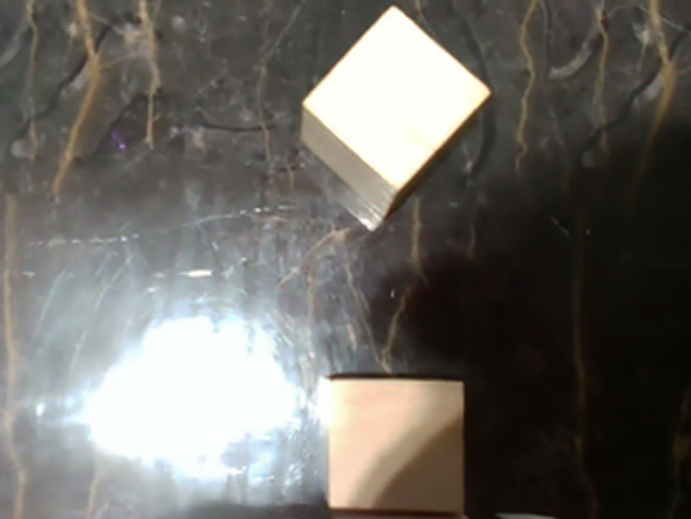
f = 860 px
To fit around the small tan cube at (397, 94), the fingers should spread 37 mm.
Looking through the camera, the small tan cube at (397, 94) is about 193 mm away.
